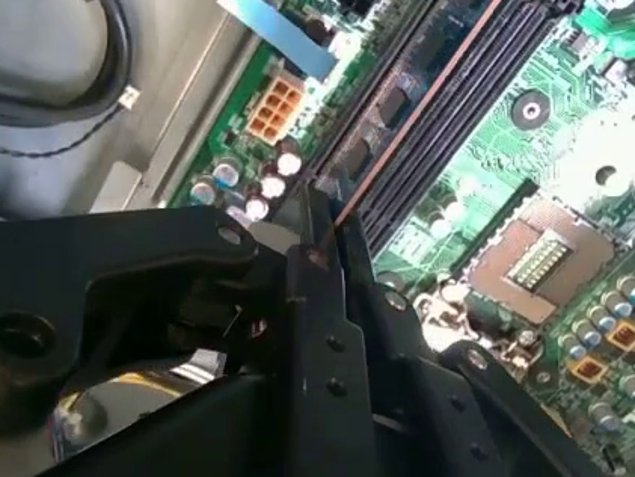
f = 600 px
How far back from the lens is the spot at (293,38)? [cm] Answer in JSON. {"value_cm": 15.6}
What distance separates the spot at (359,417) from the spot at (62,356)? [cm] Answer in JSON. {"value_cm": 3.8}
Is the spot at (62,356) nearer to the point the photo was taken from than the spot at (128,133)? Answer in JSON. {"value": true}
